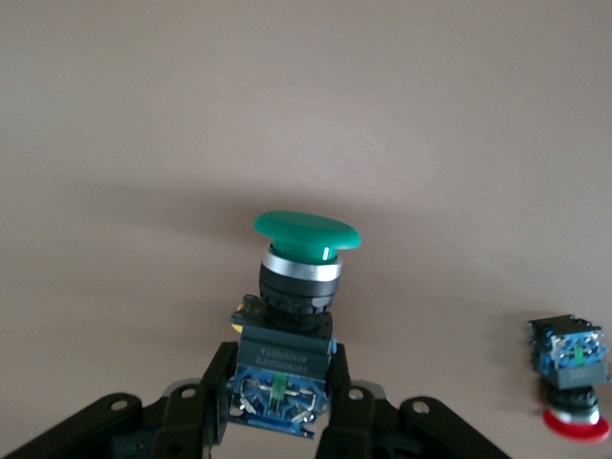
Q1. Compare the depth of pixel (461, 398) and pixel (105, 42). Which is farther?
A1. My answer is pixel (461, 398).

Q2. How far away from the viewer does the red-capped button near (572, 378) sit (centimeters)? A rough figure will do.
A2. It's roughly 24 cm from the lens.

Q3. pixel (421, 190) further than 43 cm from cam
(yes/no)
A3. no

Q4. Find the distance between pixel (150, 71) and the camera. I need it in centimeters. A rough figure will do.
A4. Pixel (150, 71) sits about 24 cm away.

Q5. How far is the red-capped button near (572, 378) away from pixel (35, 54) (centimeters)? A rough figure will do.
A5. Somewhere around 42 cm.

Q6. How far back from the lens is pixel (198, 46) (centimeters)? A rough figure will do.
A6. It's roughly 24 cm from the lens.

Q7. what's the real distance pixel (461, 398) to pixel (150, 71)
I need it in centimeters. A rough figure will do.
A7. approx 32 cm

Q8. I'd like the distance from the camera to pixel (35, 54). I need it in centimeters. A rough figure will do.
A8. I'd say 24 cm.

